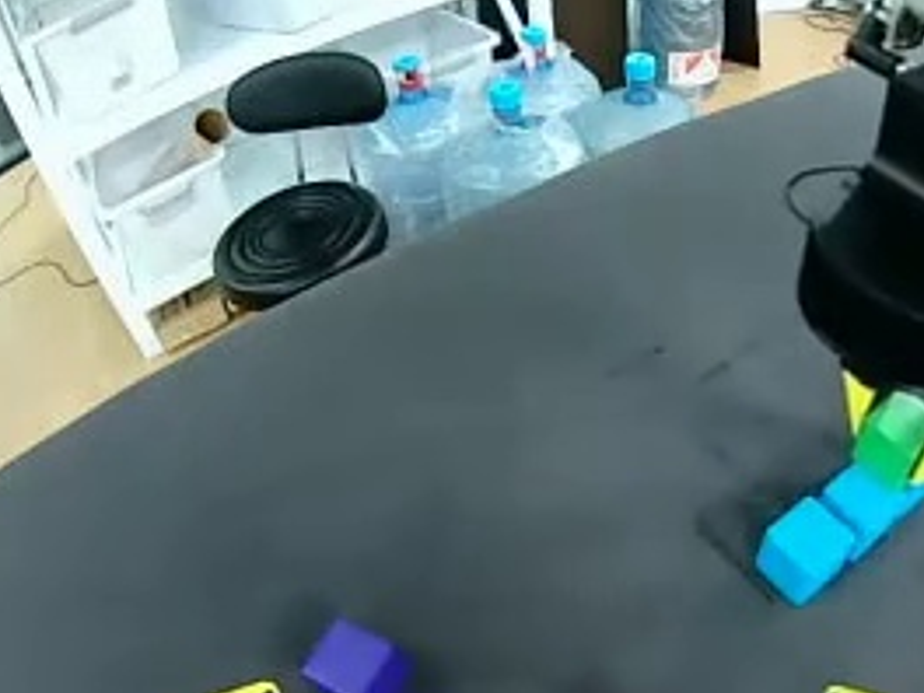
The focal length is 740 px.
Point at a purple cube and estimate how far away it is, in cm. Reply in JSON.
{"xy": [355, 666], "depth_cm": 27.8}
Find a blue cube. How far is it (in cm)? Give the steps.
Pixel: (806, 551)
Opposite edges: (771, 582), (836, 518)
Size in the image = √((836 - 771)² + (582 - 518)²) = 91 px
Real size ≈ 4.0 cm
Depth = focal length · real size / size in the image = 740 · 4.0 / 91 = 32.5 cm
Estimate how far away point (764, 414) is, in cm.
37.8
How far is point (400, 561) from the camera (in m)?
0.339
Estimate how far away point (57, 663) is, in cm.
30.8
